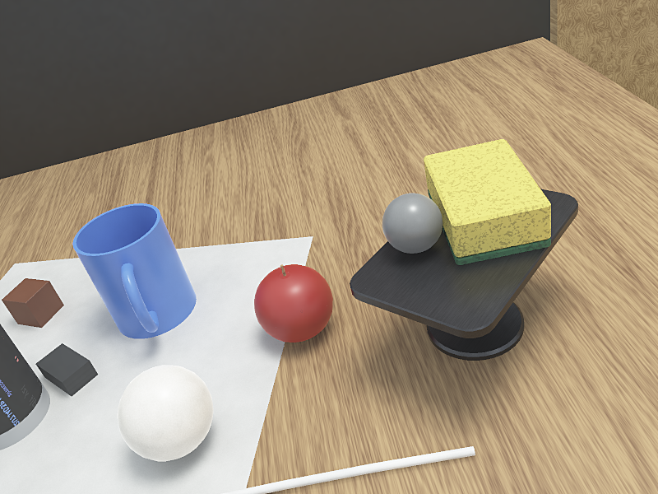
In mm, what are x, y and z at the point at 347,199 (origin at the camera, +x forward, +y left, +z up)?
(695, -21, 53)

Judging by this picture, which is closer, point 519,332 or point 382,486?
point 382,486

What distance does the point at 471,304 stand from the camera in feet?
1.293

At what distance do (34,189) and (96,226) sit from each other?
1.288 feet

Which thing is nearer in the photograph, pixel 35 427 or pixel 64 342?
pixel 35 427

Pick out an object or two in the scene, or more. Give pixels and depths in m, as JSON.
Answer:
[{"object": "block", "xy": [33, 302], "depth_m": 0.608}, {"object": "mug", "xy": [138, 265], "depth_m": 0.530}, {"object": "ball", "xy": [412, 223], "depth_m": 0.420}, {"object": "sponge", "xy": [488, 202], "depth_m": 0.418}]

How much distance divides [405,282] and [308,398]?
0.124 m

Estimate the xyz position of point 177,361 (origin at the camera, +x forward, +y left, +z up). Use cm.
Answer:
(53.9, 13.2, -9.9)

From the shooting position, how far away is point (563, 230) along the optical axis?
0.440m

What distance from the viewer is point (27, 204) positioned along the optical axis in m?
0.861

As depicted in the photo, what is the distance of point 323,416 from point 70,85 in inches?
26.55

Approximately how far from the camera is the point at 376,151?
2.535 feet

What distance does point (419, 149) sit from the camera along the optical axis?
75.5 centimetres

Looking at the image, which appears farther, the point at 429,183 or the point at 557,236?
the point at 429,183

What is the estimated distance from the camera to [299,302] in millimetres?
489

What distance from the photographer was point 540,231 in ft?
1.359

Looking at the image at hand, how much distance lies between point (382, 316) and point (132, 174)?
1.623 feet

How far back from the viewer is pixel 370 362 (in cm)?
49.0
